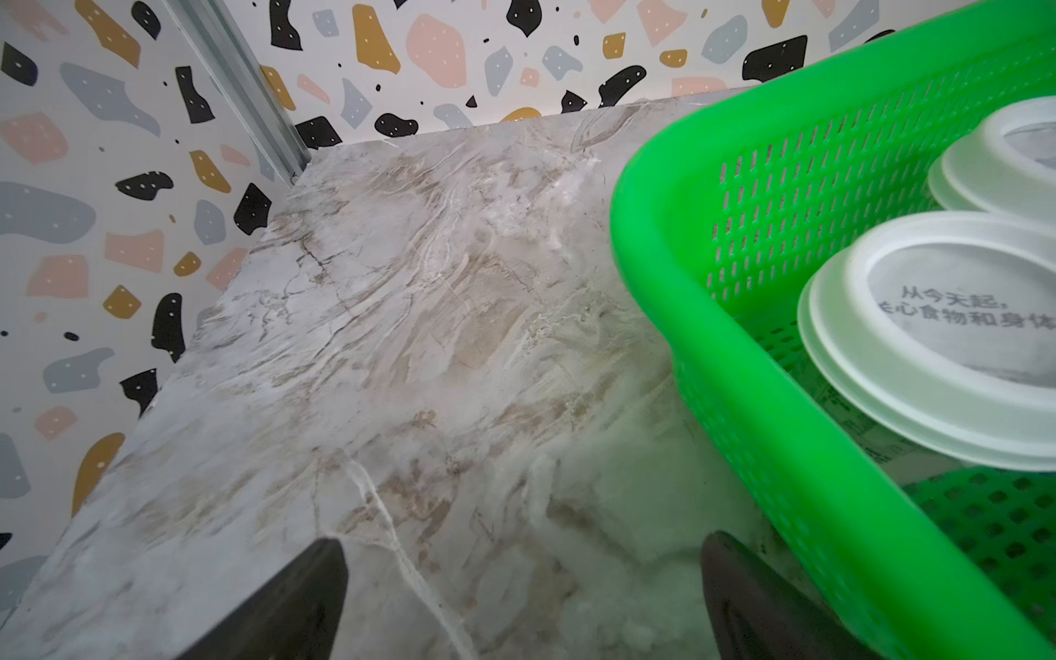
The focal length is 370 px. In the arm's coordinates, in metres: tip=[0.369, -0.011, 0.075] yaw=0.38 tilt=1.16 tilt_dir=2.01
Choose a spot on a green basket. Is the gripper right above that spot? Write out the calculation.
Green basket: at (757, 186)
Spot straight below the gripper: (544, 593)
Offset right in the image ≈ 0.101 m
Offset up in the image ≈ 0.122 m
Image right, in the arm's axes = (cos(yaw), sin(yaw)) = (cos(0.38), sin(0.38)) = (0.929, 0.371)
Image up, in the arm's axes = (-sin(yaw), cos(yaw)) = (-0.371, 0.929)
Move = offset right × image right + offset up × image up = 0.101 × (0.929, 0.371) + 0.122 × (-0.371, 0.929) = (0.049, 0.151) m
Goal = tip + move = (0.369, -0.011) + (0.049, 0.151) = (0.418, 0.140) m
Length of the move = √(0.049² + 0.151²) = 0.159 m
Lined up (within 0.02 m)? 0.159 ≥ 0.02, so no
